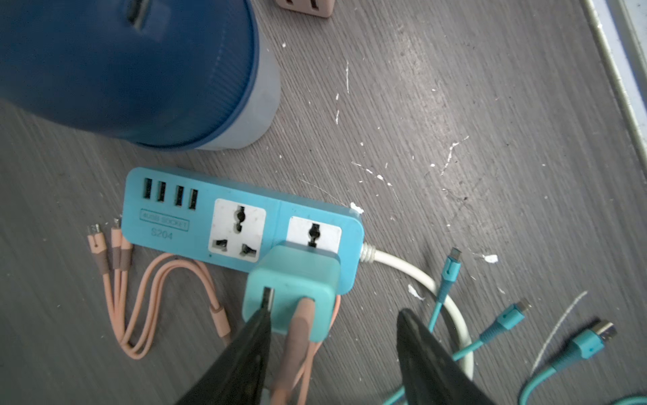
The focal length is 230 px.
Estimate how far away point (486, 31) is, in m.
0.153
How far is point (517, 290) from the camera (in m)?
0.165
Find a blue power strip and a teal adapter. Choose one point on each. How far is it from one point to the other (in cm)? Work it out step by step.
Blue power strip: pixel (194, 215), depth: about 14.2 cm
Teal adapter: pixel (300, 270), depth: about 10.0 cm
Gap in the image plane: about 7.4 cm
Depth gap = 14.2 - 10.0 = 4.2 cm
Straight-line distance = sqrt(gap in the image plane^2 + depth gap^2) = sqrt(7.4^2 + 4.2^2) = 8.5 cm
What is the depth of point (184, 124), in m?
0.090
